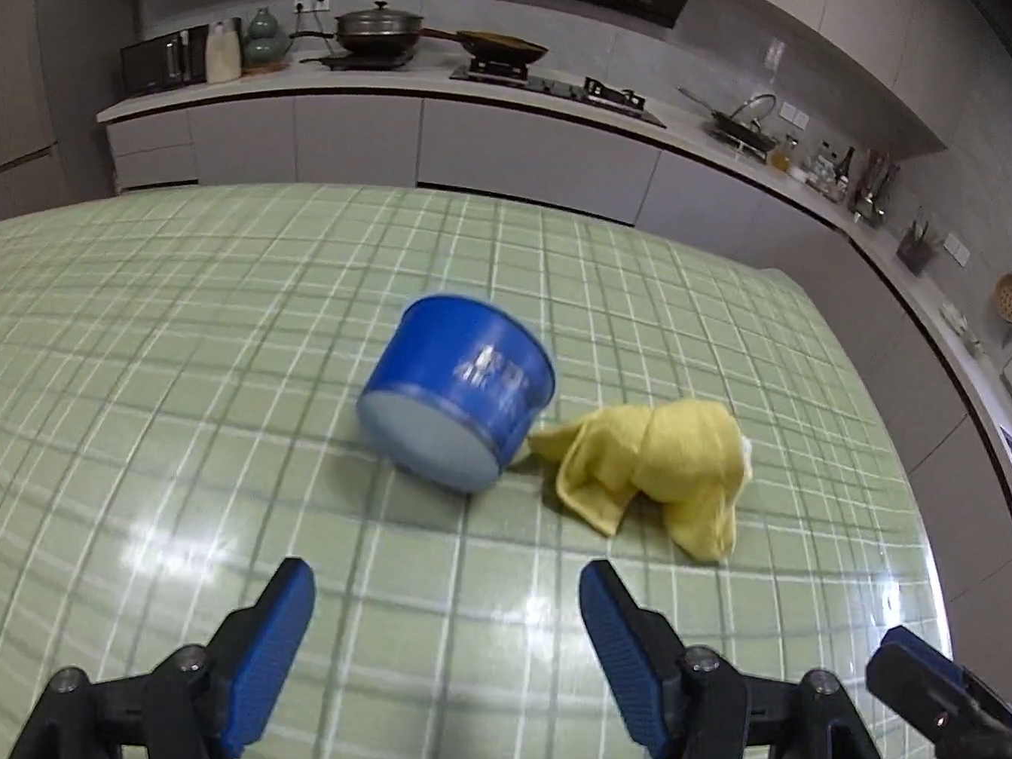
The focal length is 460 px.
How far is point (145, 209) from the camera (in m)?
0.377
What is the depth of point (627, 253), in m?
0.380
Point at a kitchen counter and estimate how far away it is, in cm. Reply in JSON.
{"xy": [378, 85], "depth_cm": 111.2}
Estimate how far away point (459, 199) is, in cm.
40.7
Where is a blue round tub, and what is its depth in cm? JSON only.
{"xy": [458, 390], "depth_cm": 16.6}
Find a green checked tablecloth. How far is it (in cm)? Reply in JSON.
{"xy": [152, 385], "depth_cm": 23.9}
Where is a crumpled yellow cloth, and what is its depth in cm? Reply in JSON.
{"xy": [654, 465], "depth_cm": 18.5}
